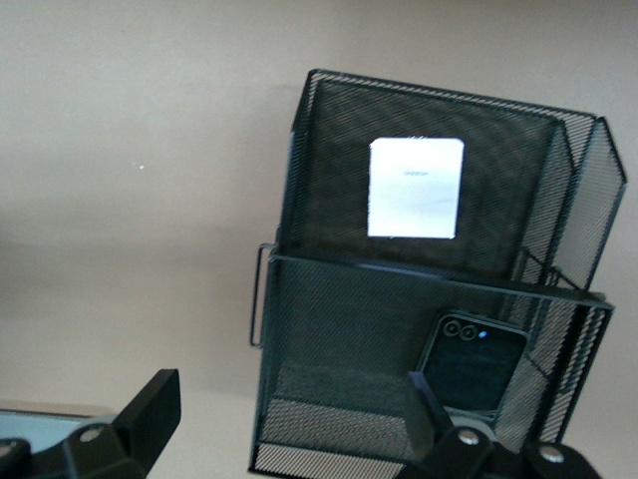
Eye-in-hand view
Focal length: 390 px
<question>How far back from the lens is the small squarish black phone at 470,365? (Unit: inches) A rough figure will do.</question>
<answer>12 inches</answer>
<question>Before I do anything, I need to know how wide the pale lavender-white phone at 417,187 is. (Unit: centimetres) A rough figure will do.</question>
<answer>8 centimetres</answer>
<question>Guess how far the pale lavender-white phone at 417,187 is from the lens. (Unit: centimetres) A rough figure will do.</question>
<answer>32 centimetres</answer>
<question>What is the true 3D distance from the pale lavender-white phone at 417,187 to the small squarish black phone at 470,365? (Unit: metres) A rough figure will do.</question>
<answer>0.15 metres</answer>
